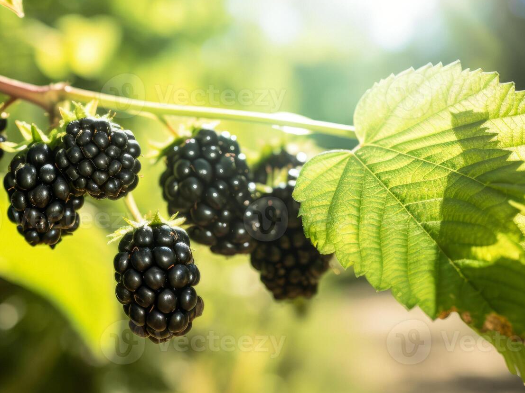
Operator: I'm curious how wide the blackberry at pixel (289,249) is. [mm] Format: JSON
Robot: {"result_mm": 16}
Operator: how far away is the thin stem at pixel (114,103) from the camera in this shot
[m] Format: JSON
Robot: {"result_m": 0.123}
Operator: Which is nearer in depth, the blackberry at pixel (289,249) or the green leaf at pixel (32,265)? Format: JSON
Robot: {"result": "blackberry"}
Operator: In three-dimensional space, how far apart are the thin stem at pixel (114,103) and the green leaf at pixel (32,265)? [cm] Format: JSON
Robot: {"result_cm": 7.4}
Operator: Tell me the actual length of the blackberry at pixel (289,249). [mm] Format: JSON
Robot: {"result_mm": 30}
